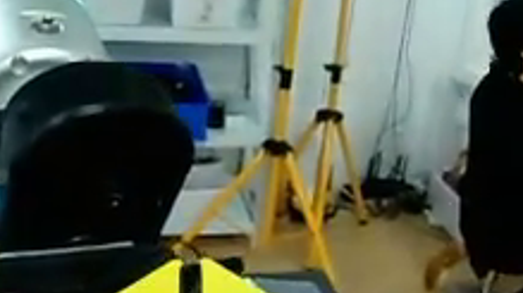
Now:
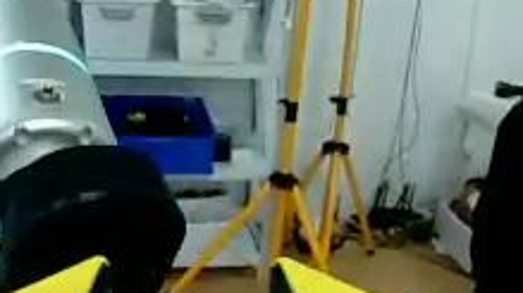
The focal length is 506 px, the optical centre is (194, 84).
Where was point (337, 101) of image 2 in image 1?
[332, 69]
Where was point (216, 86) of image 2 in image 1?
[210, 53]
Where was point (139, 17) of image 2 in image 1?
out of view
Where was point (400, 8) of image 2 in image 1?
out of view
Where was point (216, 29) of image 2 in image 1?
out of view
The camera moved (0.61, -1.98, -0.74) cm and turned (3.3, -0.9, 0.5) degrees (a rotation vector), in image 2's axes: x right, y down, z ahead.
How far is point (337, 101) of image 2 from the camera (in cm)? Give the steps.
Same point in image 1: (332, 69)
Lens distortion: small
Without the rotation = (332, 69) rotated by (-3.3, 0.9, -0.5) degrees = (341, 97)
Shift in x = 341 − 337 = 4 px, too small to triangulate
Estimated depth ≈ 201.3 cm
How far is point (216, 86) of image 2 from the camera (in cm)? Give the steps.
Same point in image 1: (210, 53)
Lens distortion: small
Without the rotation = (210, 53) rotated by (-3.3, 0.9, -0.5) degrees = (218, 82)
Shift in y = 82 − 86 = -4 px, too small to triangulate
Estimated depth ≈ 243.8 cm
